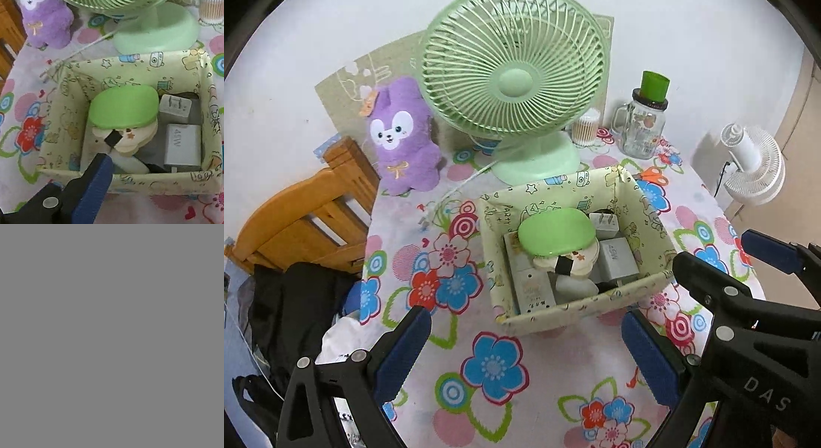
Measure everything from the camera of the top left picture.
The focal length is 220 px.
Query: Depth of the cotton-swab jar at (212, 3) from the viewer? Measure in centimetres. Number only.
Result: 35
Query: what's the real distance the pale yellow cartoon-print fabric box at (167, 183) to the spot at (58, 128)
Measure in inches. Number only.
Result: 6
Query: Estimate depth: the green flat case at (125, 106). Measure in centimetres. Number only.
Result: 28
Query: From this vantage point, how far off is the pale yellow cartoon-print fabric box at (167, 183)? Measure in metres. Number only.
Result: 0.19
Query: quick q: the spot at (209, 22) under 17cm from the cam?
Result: no
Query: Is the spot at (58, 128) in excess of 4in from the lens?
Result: yes
